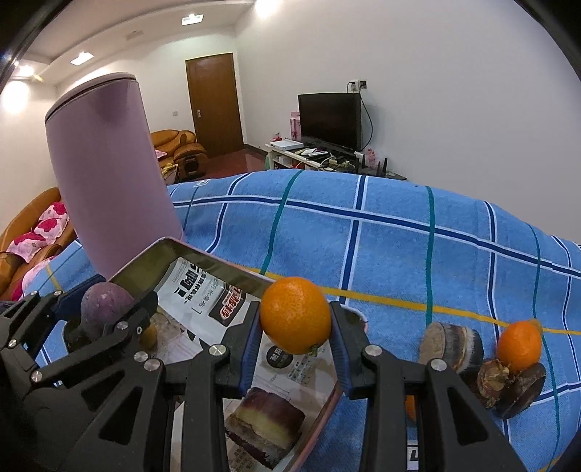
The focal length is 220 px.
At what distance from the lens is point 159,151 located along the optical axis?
2.645 metres

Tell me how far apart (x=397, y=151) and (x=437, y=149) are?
321 mm

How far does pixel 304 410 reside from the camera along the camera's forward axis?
0.373 feet

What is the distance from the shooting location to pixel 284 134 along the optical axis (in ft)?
8.377

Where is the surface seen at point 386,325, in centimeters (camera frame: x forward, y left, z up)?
(15.8, -7.4, -5.9)

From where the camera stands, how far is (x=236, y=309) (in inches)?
6.96

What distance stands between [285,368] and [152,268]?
0.160 metres

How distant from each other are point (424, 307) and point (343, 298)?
2.83 inches

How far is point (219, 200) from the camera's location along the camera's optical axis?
27.0 centimetres

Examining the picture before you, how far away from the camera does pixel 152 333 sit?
0.479 feet

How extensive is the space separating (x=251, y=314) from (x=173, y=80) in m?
4.493

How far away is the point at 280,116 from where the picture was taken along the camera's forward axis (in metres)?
2.486

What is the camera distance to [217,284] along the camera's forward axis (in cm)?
19.3

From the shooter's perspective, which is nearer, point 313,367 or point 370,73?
point 313,367

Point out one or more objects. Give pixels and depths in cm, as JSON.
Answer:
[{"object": "tin", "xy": [203, 254], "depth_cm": 17.1}]

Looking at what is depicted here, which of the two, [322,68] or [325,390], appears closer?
[325,390]

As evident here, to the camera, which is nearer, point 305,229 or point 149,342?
point 149,342

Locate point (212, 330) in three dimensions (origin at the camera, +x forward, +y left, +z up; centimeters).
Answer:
(16.4, 6.5, -6.5)
